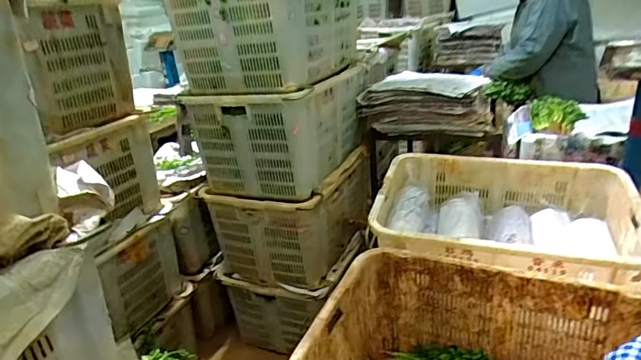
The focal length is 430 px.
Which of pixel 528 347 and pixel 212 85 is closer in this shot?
pixel 528 347

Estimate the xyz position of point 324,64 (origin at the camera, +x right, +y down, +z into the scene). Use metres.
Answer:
(0.012, -0.379, 1.408)

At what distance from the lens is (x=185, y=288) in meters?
1.566

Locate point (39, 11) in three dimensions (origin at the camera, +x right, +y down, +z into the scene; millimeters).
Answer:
(-683, -410, 1042)

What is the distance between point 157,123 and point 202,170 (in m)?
0.817

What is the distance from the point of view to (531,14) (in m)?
1.803

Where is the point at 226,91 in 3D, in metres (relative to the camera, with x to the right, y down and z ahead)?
(-0.284, -0.267, 1.289)

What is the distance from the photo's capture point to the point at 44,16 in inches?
41.55

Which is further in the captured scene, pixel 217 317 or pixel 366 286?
pixel 217 317

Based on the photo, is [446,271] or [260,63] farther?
[260,63]

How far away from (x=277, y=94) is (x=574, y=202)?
3.274 feet

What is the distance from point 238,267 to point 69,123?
2.438 ft

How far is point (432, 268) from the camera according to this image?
3.374 ft

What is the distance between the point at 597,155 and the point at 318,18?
1.027m

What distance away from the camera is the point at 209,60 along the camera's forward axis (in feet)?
4.147

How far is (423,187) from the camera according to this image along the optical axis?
4.633ft

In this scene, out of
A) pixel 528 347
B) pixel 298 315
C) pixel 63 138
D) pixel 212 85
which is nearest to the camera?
pixel 528 347

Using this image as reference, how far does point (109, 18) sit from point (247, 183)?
61.5 centimetres

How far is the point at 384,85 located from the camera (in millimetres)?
1724

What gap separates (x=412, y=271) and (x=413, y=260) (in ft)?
0.099

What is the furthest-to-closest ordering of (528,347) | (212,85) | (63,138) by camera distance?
(212,85) > (63,138) > (528,347)

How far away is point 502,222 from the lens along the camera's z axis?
135.0cm

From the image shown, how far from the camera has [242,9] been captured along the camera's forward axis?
1.131 metres
